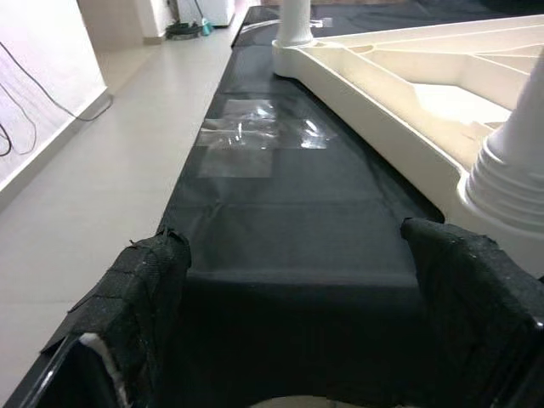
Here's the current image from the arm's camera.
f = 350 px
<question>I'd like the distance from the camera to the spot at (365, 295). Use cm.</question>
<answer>16.1</answer>
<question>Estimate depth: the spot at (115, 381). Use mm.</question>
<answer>63</answer>
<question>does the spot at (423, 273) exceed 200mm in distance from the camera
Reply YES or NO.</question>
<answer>NO</answer>
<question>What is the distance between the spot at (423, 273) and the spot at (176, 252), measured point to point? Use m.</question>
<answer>0.067</answer>
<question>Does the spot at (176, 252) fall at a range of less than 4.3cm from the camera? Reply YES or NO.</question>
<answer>NO</answer>
